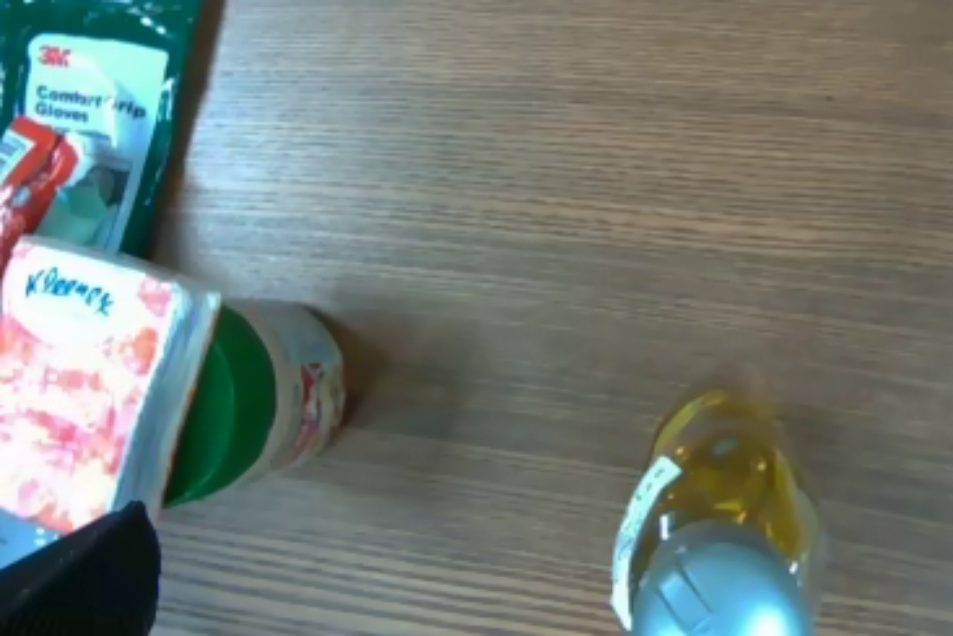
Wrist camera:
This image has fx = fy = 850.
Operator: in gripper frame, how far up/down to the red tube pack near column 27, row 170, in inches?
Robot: Down 1.2 inches
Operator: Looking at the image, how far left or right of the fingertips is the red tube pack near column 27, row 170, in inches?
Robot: Left 7.8 inches
